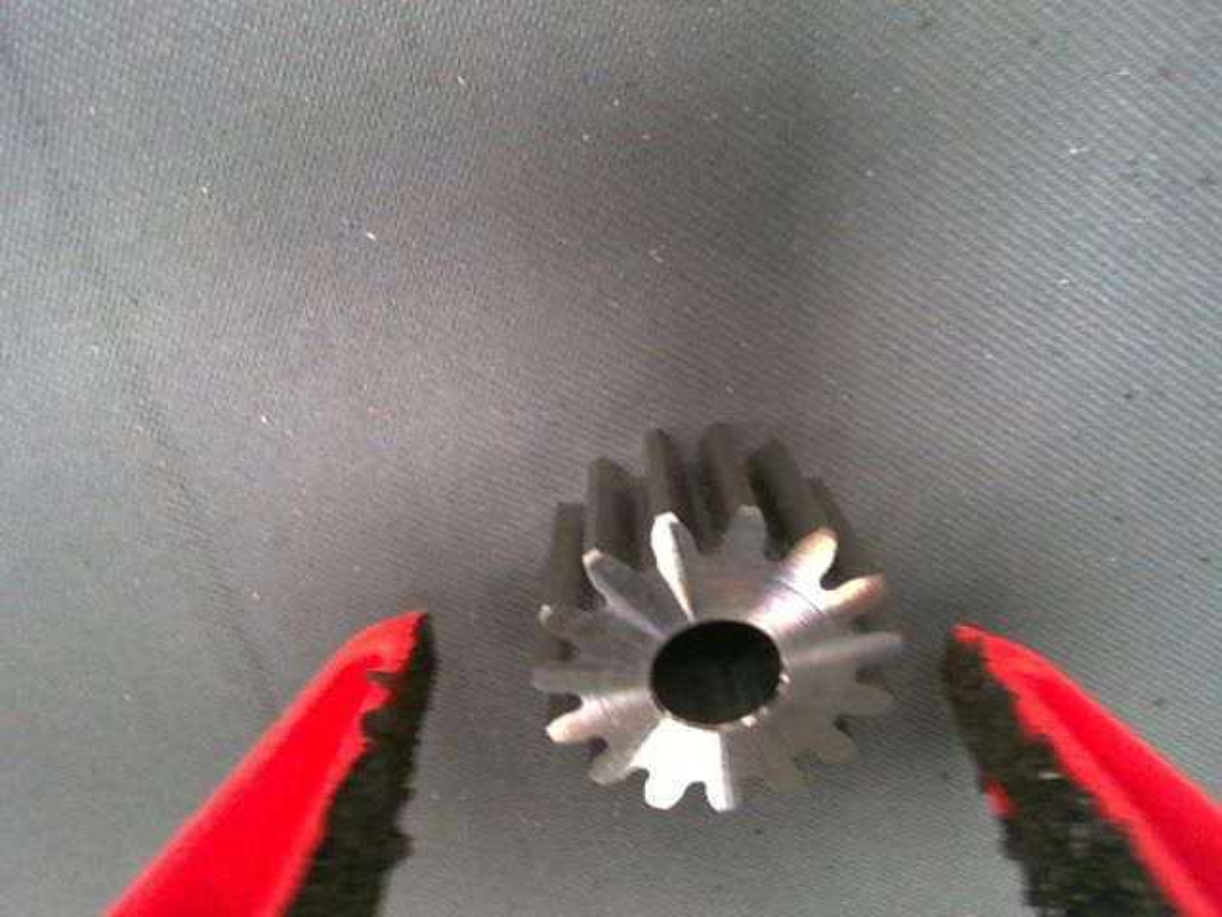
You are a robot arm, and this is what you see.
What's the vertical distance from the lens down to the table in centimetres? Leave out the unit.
9.5

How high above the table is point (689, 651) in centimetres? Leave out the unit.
2.3

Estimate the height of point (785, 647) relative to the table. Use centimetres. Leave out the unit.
2.8

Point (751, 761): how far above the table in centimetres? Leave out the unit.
2.8

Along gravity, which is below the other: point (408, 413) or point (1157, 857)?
point (408, 413)

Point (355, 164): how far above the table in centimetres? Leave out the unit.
0.0

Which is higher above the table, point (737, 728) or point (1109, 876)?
point (1109, 876)

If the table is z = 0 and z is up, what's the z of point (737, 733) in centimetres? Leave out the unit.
2.8

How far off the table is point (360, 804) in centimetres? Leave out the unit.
4.3

